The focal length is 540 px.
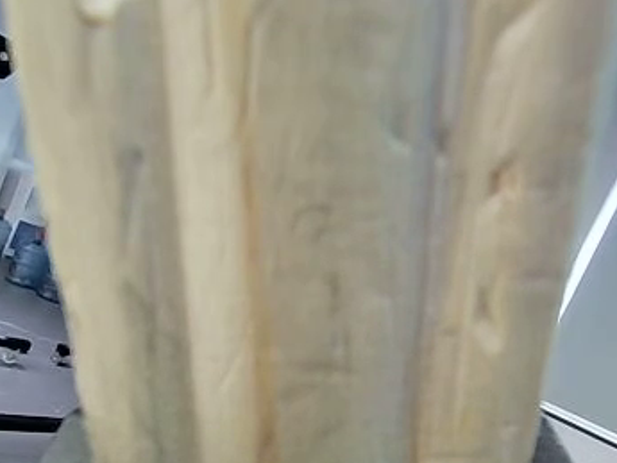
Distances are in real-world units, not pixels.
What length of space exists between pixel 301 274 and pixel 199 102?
0.72 inches

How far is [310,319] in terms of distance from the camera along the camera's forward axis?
56 mm

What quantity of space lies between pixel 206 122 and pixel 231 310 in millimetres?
18

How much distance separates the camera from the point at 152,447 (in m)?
0.056

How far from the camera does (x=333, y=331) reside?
0.183ft

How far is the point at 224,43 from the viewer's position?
5.2cm

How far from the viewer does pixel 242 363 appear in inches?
2.19

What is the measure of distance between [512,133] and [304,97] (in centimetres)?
2.0

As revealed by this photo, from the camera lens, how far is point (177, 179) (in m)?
0.054

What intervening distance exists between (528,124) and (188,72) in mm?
31

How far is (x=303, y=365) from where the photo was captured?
5.6 centimetres

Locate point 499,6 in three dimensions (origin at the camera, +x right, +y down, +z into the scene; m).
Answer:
(0.016, -0.019, 0.051)

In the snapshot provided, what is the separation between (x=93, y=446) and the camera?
5.7 centimetres

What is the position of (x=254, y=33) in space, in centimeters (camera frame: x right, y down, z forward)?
(-0.5, -1.7, 5.2)

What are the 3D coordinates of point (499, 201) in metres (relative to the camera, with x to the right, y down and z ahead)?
(0.019, -0.003, 0.054)

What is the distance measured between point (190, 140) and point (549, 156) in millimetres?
34

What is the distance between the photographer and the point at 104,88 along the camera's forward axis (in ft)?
0.174
